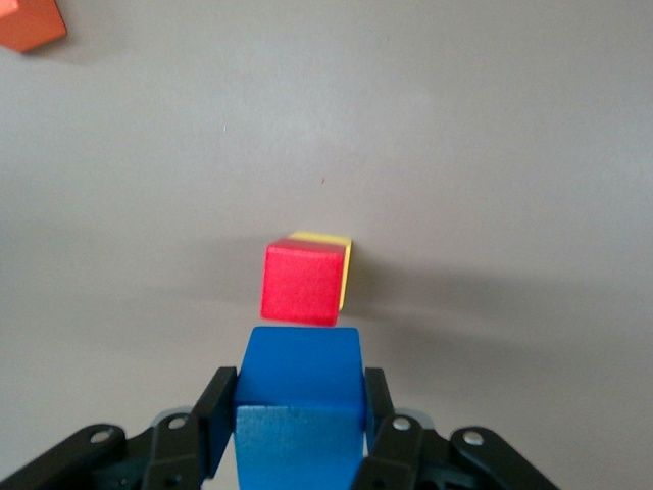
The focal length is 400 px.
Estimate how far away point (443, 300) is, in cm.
34.0
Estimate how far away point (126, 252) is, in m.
0.36
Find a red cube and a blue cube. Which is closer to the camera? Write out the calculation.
Red cube: pixel (301, 283), depth ~ 24.6 cm
Blue cube: pixel (301, 403), depth ~ 13.0 cm
Comparison: 13.0 < 24.6
Closer to the camera: blue cube
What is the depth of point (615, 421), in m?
0.34
